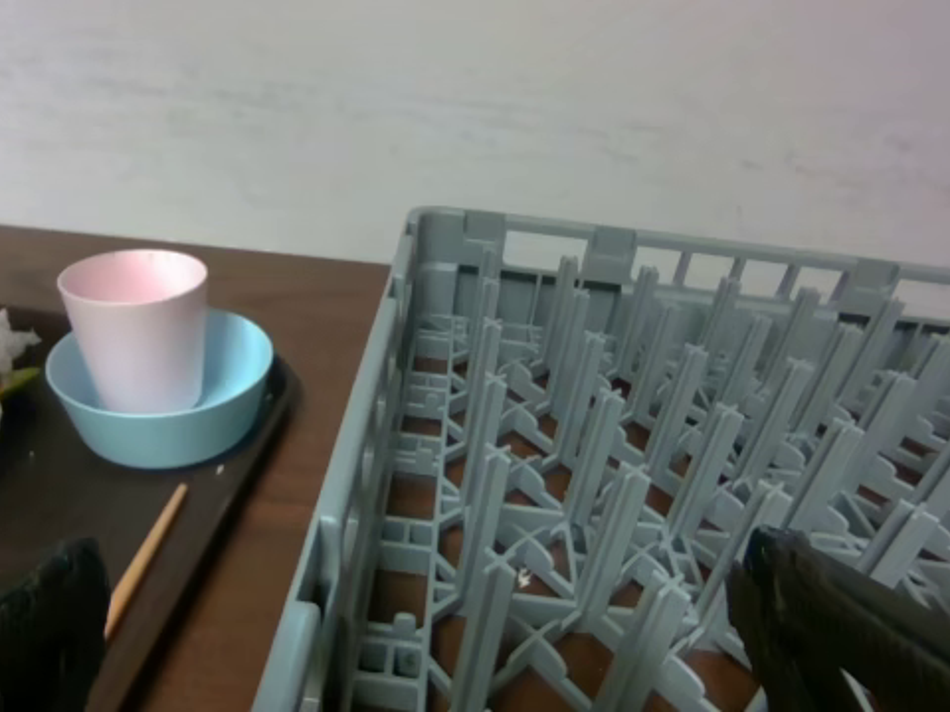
The cup is located 263 mm from the end effector's fingertips.
The remaining forward travel before the fingers are even with the big square grey plastic crate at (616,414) is 179 mm.
Seen from the wrist camera, the big square grey plastic crate is offset from the fingertips by 91 mm right.
To be level with the stick, the gripper must still advance 140 mm.
The lateral shift required before the jaws line up with the tray at (44,495) is 183 mm left.
Along the tool axis, the tray at (44,495) sits beyond the tool tip by 186 mm.
Laterally, the stick lies away from the gripper tips by 122 mm left.
